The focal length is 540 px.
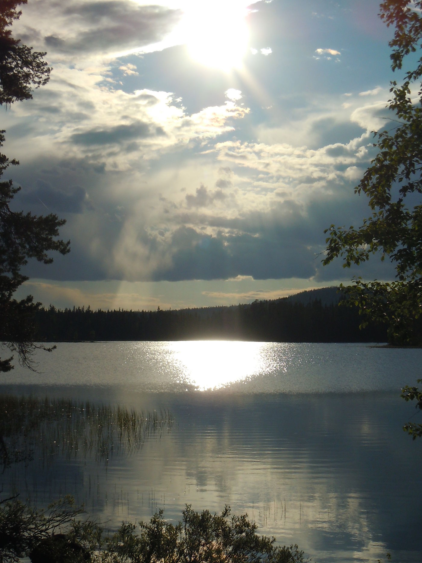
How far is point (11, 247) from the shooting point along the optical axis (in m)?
17.4

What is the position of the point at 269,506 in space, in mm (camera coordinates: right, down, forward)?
(1717, 6621, 16261)

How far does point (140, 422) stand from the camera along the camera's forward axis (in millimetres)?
31770

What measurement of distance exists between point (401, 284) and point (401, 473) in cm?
1431

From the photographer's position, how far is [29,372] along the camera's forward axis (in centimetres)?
7079

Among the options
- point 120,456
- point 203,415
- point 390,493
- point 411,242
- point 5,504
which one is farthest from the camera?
point 203,415

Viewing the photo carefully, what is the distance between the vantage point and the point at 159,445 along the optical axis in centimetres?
2580

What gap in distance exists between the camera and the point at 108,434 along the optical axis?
1106 inches

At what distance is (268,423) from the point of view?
32362 mm

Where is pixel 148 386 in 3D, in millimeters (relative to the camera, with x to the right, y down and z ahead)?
(-6104, 10191, 53014)

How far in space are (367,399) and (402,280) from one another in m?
37.2

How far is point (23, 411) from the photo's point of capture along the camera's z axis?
1295 inches

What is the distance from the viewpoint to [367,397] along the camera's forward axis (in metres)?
45.8

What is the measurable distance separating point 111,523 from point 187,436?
574 inches

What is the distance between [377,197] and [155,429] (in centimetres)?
2321

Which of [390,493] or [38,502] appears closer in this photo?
[38,502]

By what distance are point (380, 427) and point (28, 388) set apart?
102 ft

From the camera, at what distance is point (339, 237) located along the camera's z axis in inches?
409

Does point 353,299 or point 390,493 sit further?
point 390,493

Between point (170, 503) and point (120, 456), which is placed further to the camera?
point (120, 456)

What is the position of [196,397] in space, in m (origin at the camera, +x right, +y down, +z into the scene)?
(-1.23, 9.62, 45.58)

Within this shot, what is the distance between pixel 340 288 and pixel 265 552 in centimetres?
599

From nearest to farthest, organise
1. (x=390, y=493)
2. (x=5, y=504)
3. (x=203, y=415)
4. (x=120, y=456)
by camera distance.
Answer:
(x=5, y=504), (x=390, y=493), (x=120, y=456), (x=203, y=415)
